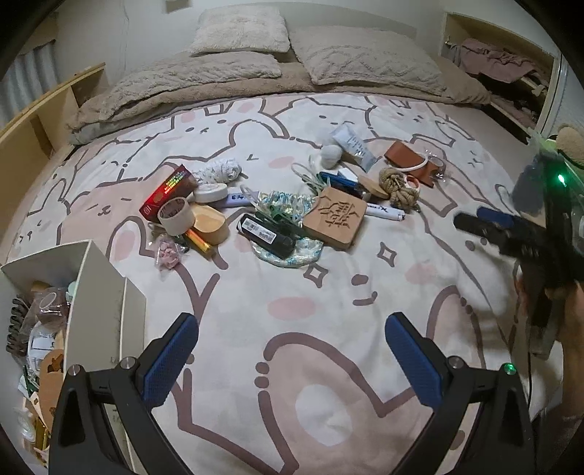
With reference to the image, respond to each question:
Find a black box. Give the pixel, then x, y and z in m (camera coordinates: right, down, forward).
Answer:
[266, 232], at (-0.027, -0.022, 0.261)

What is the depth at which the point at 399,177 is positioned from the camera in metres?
0.299

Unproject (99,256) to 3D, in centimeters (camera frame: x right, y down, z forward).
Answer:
(-17.5, 0.5, 15.2)

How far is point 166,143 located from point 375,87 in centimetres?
74.4

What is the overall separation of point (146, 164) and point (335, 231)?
1.425 ft

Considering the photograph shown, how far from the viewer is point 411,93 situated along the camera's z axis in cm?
63.5

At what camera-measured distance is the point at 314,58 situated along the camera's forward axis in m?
0.595

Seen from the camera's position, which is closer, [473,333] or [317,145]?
[473,333]

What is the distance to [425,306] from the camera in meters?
0.216

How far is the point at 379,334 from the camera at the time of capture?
0.662 ft

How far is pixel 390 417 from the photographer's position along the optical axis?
0.149 meters

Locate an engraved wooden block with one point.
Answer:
[335, 217]

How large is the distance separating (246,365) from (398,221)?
267 mm

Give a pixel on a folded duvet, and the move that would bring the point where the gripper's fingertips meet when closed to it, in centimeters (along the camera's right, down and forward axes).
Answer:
(181, 84), offset (-35.4, -57.9, 38.7)

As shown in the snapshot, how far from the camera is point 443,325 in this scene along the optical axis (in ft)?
0.659

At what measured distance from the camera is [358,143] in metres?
0.360

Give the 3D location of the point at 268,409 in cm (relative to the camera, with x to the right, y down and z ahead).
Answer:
(-1.9, 14.2, 16.6)

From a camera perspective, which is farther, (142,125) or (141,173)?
(142,125)

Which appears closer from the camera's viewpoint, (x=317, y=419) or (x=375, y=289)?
(x=317, y=419)

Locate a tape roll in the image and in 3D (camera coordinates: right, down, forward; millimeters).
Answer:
(176, 216), at (-135, -42, 242)

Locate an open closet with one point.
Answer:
(500,73)

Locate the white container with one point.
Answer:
(93, 292)

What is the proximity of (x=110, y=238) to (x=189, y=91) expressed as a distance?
556 millimetres
